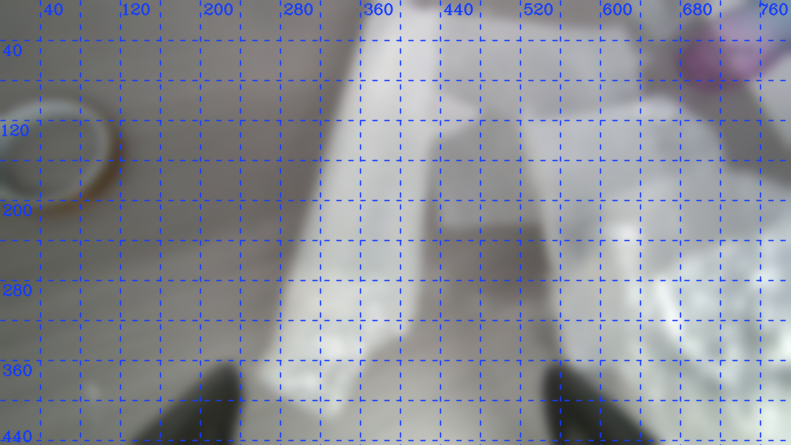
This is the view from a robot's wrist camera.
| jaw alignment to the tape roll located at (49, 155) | 277 mm left; 4 mm up |
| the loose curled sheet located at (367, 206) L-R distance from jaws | 13 mm left |
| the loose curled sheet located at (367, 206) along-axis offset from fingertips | 130 mm |
